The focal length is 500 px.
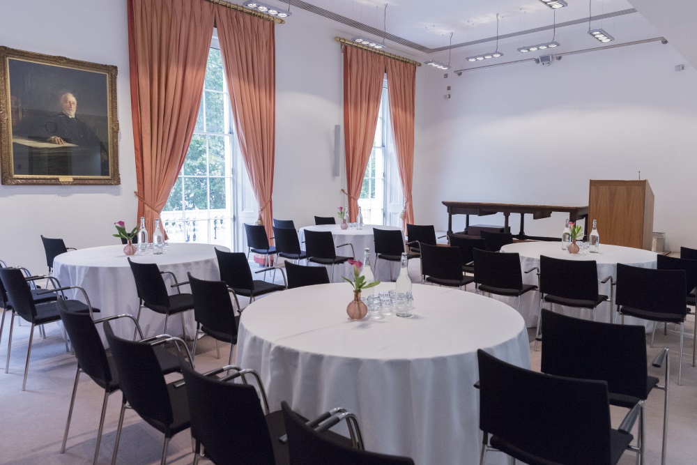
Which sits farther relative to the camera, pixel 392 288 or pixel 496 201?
pixel 496 201

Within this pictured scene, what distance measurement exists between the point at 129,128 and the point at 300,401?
5.24m

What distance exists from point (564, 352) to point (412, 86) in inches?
365

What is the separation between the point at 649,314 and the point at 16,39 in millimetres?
6570

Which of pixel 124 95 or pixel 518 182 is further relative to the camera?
pixel 518 182

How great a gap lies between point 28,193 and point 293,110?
4220 millimetres

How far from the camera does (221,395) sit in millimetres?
1644

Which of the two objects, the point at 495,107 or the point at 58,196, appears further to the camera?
the point at 495,107

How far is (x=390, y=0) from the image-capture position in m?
7.77

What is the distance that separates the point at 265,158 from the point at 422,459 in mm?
6358

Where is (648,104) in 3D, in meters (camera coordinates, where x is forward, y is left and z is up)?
(8.70, -5.19, 2.21)

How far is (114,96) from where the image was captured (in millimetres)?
6090

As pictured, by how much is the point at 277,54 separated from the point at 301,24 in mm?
783

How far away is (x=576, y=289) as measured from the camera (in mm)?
4078

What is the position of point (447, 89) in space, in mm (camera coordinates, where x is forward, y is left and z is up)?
(11195, -2196, 3181)

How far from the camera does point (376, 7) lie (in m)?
8.10

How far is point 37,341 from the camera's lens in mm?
4527

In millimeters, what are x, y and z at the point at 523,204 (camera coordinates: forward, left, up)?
(8812, -3072, 489)

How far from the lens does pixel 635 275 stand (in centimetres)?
385

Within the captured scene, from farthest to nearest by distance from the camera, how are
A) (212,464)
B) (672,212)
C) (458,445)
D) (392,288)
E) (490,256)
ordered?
(672,212) > (490,256) > (392,288) > (212,464) > (458,445)

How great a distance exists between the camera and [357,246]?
21.5 feet

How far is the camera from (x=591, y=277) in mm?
4000

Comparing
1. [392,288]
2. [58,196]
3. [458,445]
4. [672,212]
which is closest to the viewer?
[458,445]
